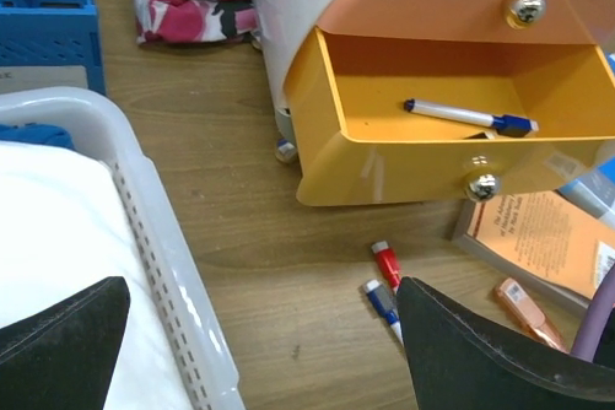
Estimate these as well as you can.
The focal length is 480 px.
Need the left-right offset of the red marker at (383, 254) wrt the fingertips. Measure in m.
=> 0.095 m to the right, approximately.
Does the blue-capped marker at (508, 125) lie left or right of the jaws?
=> Right.
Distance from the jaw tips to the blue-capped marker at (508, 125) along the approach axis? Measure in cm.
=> Roughly 21.7 cm ahead of the tips.
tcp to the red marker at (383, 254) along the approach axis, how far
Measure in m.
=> Approximately 0.170 m.
